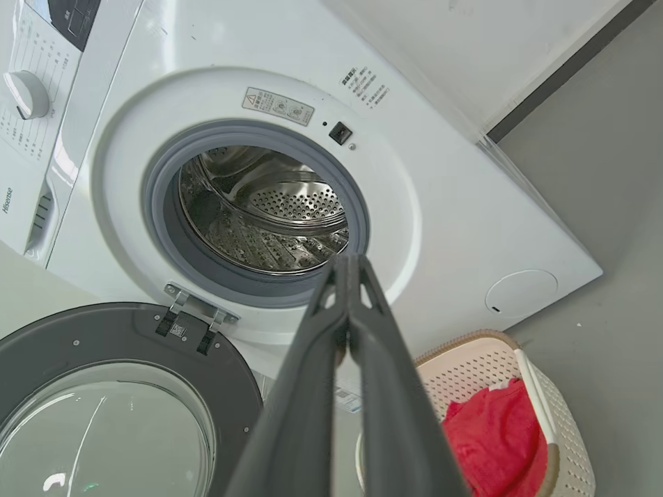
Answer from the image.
Between the spot at (512,451) and the spot at (236,360), the one that comes first in depth is the spot at (512,451).
Along the camera's viewing axis, the spot at (52,433) is 18.7 inches out.
Of the two, the spot at (597,118) and the spot at (469,397), the farther is the spot at (597,118).
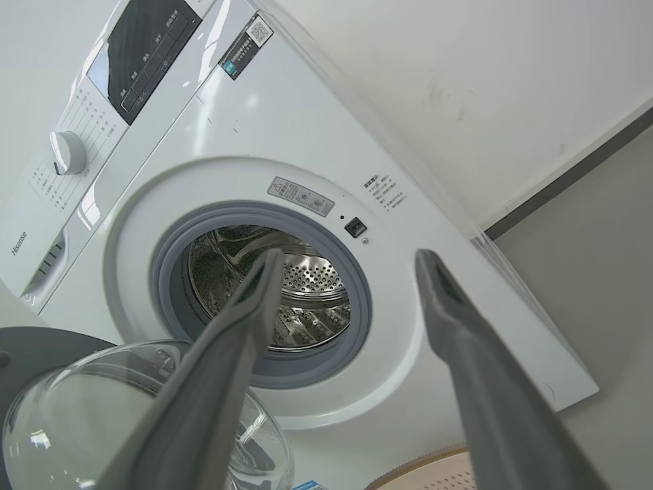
Between the spot at (68,187) and the spot at (650,226), the one that comes first in depth is the spot at (68,187).
Along the camera's viewing axis, the spot at (168,147) is 16.5 inches out.
Of the two, the spot at (598,341) and the spot at (171,87), the farther is the spot at (598,341).
